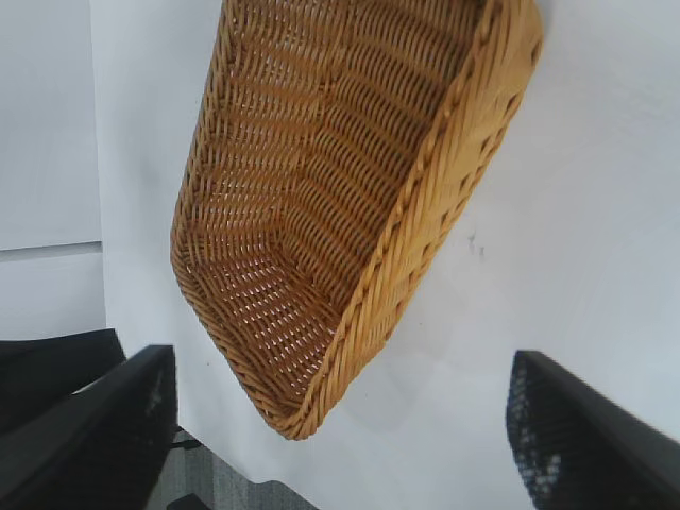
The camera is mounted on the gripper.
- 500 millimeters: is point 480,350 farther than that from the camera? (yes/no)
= no
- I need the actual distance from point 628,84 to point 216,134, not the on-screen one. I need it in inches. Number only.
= 9.1
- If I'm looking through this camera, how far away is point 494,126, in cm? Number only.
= 26.8
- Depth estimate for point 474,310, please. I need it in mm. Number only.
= 313
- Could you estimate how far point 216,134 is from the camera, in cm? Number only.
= 34.7
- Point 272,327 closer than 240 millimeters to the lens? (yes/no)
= no
